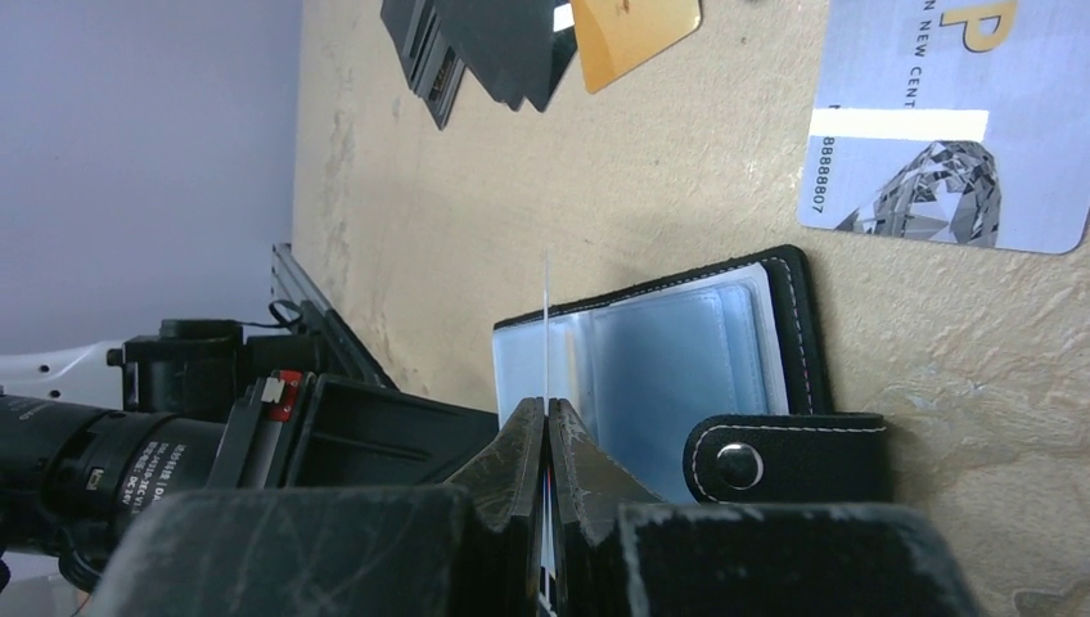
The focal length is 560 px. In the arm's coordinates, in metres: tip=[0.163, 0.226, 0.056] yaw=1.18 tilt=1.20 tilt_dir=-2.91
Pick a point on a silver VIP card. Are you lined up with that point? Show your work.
Silver VIP card: pixel (947, 153)
Spot straight below the gripper: (659, 404)
Gap right in the picture ≈ 0.079 m
Gap up in the picture ≈ 0.056 m
Picture right, in the arm's axes = (cos(yaw), sin(yaw)) = (cos(1.18), sin(1.18)) = (0.381, 0.925)
Picture up, in the arm's axes = (-sin(yaw), cos(yaw)) = (-0.925, 0.381)
Move = gap right · picture right + gap up · picture up = 0.079 · (0.381, 0.925) + 0.056 · (-0.925, 0.381) = (-0.022, 0.094) m
Goal = tip + move = (0.163, 0.226) + (-0.022, 0.094) = (0.141, 0.320) m
Length of the move = √((-0.022)² + 0.094²) = 0.097 m
Lined up (within 0.02 m)? 0.097 ≥ 0.02, so no
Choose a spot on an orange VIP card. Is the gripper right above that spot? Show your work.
Orange VIP card: pixel (626, 28)
Spot straight below the gripper: (659, 404)
Gap right in the picture ≈ -0.012 m
Gap up in the picture ≈ 0.123 m
Picture right, in the arm's axes = (cos(yaw), sin(yaw)) = (cos(1.18), sin(1.18)) = (0.381, 0.925)
Picture up, in the arm's axes = (-sin(yaw), cos(yaw)) = (-0.925, 0.381)
Move = gap right · picture right + gap up · picture up = -0.012 · (0.381, 0.925) + 0.123 · (-0.925, 0.381) = (-0.118, 0.036) m
Goal = tip + move = (0.163, 0.226) + (-0.118, 0.036) = (0.045, 0.262) m
Length of the move = √((-0.118)² + 0.036²) = 0.123 m
Lined up (within 0.02 m)? 0.123 ≥ 0.02, so no
